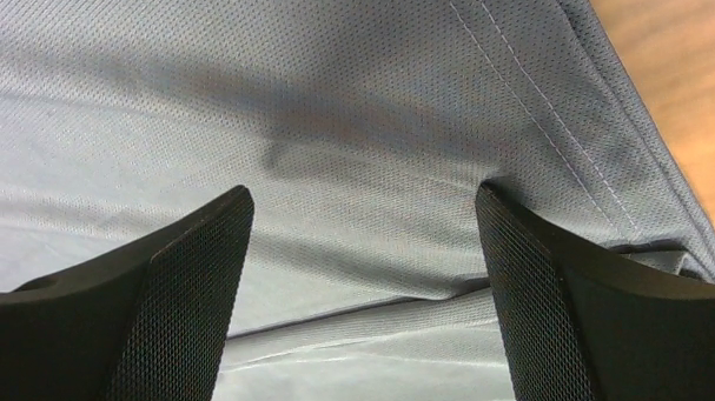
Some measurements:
left or right to line up w/ the stitched hem at (517, 85)?
=> Right.
